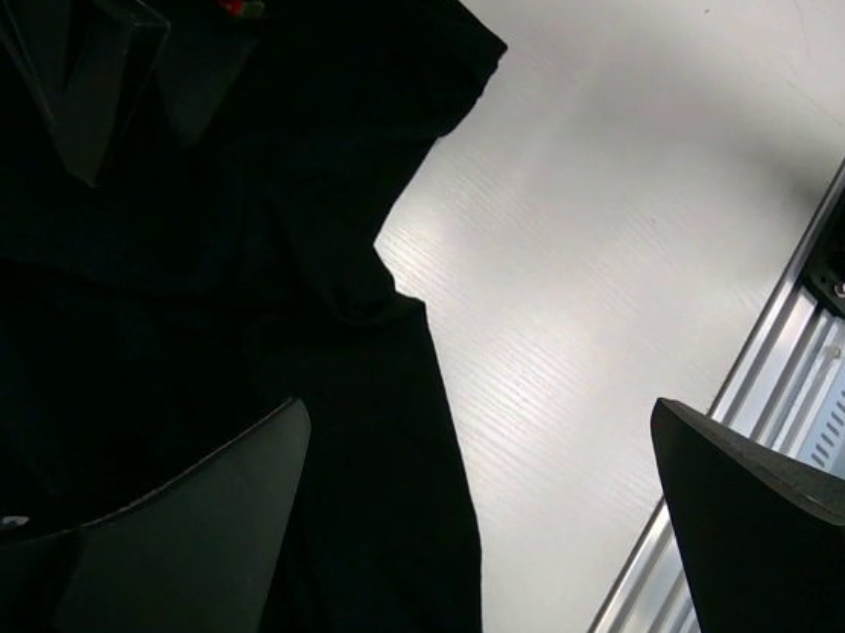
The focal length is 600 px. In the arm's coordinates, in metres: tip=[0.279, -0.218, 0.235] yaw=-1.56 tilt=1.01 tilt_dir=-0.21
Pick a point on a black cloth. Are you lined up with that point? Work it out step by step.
Black cloth: at (198, 290)
Going straight down, the gripper lands at: (359, 404)
Error right in the picture ≈ -0.089 m
Error up in the picture ≈ 0.062 m
Picture right, in the arm's axes = (cos(yaw), sin(yaw)) = (cos(-1.56), sin(-1.56)) = (0.011, -1.000)
Picture up, in the arm's axes = (-sin(yaw), cos(yaw)) = (1.000, 0.011)
Move = error right * picture right + error up * picture up = -0.089 * (0.011, -1.000) + 0.062 * (1.000, 0.011) = (0.061, 0.090) m
Goal = tip + move = (0.279, -0.218) + (0.061, 0.090) = (0.340, -0.128) m
Distance to move = sqrt(0.061^2 + 0.090^2) = 0.109 m
Lined up (within 0.02 m)? 0.109 >= 0.02, so no
